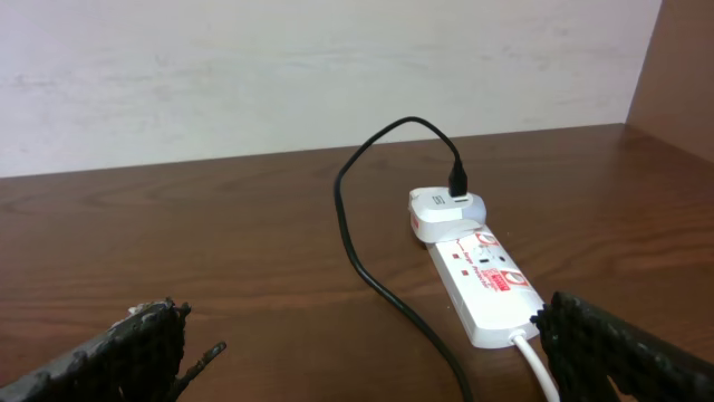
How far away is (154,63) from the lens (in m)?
0.526

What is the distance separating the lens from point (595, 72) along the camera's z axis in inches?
23.93

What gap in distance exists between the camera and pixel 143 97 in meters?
0.549

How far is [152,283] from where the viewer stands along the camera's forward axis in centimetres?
36.1

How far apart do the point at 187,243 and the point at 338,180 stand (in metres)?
0.216

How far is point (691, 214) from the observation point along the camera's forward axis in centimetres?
41.4

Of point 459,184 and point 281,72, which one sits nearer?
point 459,184

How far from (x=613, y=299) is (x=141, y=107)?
0.648m

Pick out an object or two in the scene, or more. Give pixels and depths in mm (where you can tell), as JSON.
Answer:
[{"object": "white plug", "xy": [444, 210], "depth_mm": 344}, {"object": "white lead", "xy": [536, 363], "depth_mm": 250}, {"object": "socket", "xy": [480, 278], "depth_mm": 307}, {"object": "black cable", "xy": [349, 248]}]

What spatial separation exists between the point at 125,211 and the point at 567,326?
0.533 metres

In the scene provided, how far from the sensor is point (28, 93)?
0.527 metres

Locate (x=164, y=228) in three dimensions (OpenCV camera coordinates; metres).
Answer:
(-0.232, 0.035, 0.442)

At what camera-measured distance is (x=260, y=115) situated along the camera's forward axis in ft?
1.920

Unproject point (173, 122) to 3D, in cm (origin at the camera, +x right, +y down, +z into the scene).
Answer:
(-28.7, -12.3, 57.4)

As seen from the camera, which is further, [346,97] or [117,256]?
[346,97]

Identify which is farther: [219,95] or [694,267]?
[219,95]

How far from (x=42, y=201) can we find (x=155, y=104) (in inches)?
8.27

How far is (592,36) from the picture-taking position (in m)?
0.576
